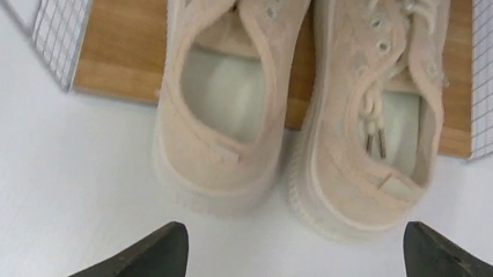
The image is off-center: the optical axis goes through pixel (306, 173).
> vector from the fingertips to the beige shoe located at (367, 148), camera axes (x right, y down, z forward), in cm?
(3.8, -3.4, 10.7)
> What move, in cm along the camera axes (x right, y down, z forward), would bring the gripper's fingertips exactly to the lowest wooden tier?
(-12.0, -10.0, 15.5)
